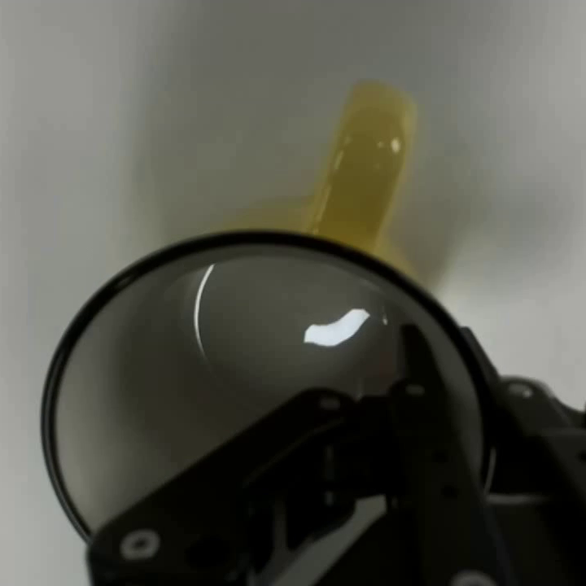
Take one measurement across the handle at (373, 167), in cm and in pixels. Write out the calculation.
True size ≈ 2.2 cm
Endpoints: (331, 154), (402, 176)
Apparent size = √((402 - 331)² + (176 - 154)²) = 74 px
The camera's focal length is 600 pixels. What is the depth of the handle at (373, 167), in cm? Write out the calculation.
Distance from the camera = focal length · true size / apparent size = 600 · 2.2 / 74 = 17.8 cm
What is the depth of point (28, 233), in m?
0.188
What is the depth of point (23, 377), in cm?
20.5
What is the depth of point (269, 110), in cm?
17.2
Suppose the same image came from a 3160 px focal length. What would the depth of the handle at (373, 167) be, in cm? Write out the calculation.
Distance from the camera = focal length · true size / apparent size = 3160 · 2.2 / 74 = 93.9 cm
